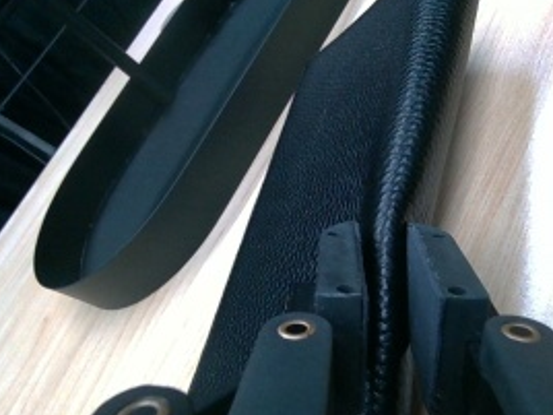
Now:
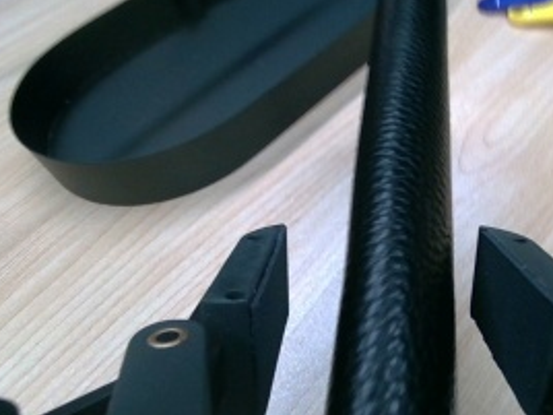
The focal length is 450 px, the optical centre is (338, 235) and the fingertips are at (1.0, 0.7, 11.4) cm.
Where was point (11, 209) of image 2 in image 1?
[63, 337]
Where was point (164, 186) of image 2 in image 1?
[158, 269]
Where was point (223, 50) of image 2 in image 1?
[193, 122]
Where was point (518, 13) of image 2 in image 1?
out of view
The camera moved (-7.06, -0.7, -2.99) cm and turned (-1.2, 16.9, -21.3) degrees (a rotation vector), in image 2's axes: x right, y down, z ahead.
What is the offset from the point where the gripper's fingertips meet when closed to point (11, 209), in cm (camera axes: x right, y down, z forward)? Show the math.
In image 1: (63, 337)
Lens distortion: small
Without the rotation = (63, 337) rotated by (1.2, -16.9, 21.3) degrees = (-189, 189)
Disparity in x = -189 - 11 = -200 px
Pixels from centre = -189 - 338 = -527 px
Depth = (focal length * move right - pixels from centre * move ahead) / disparity = (450 * (-7.06) - (-527) * (-2.99)) / (-200) = (-3177 - 1575.73) / (-200) = -4752.73 / (-200) = 23.8 cm
Right of the camera ~ -17.5 cm
Down from the camera ~ -1.4 cm
From the fingertips = (right, down, depth) - fingertips = (-17.5, -1.4, 23.8) - (1.0, 0.7, 11.4) = (-18.5, -2.1, 12.4) cm
Between the fingers? no
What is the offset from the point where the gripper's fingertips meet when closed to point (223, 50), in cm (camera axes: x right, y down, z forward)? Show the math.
In image 1: (193, 122)
Lens distortion: small
Without the rotation = (193, 122) rotated by (1.2, -16.9, 21.3) degrees = (93, 17)
Disparity in x = 93 - 223 = -130 px
Pixels from centre = 93 - 338 = -245 px
Depth = (focal length * move right - pixels from centre * move ahead) / disparity = (450 * (-7.06) - (-245) * (-2.99)) / (-130) = (-3177 - 732.55) / (-130) = -3909.55 / (-130) = 30.1 cm
Right of the camera = (x - centre x) * depth / focal length = (223 - 338) * 30.1 / 450 = -7.7 cm
Down from the camera = (y - centre y) * depth / focal length = (50 - 235) * 30.1 / 450 = -12.4 cm
From the fingertips = (right, down, depth) - fingertips = (-7.7, -12.4, 30.1) - (1.0, 0.7, 11.4) = (-8.7, -13.1, 18.7) cm
Between the fingers? no
